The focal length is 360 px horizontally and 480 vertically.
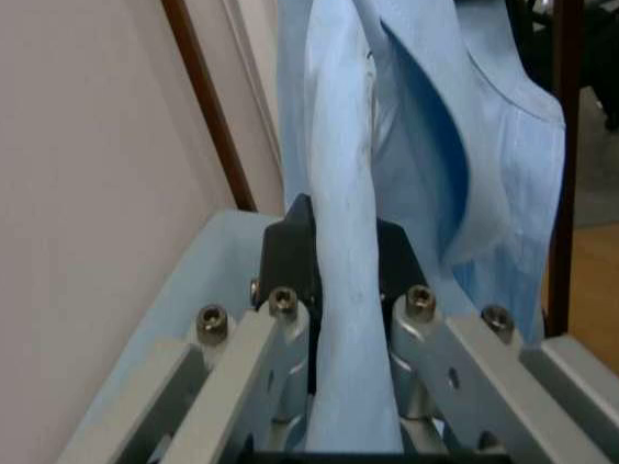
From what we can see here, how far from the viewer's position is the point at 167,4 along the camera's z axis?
0.82 meters

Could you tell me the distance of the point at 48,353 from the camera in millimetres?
495

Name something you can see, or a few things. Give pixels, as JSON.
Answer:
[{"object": "blue shirt", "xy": [351, 286]}]

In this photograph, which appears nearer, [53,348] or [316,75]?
[316,75]

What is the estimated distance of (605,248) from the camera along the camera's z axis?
4.416ft

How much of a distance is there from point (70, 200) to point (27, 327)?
157 millimetres

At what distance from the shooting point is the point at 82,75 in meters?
0.59

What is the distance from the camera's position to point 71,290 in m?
0.54

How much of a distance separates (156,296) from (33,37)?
39.1cm

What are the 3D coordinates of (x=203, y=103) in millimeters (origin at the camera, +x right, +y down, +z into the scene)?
(-277, -251, 911)

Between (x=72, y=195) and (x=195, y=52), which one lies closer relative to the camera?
(x=72, y=195)

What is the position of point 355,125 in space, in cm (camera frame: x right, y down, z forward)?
(1.5, -2.7, 12.0)

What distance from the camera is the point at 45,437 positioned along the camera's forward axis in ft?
1.59

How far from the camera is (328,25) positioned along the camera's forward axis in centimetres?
13.3

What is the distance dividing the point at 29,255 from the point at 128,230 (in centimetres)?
18.2

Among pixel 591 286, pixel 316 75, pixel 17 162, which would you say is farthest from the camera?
pixel 591 286

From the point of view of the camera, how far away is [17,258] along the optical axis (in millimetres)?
467
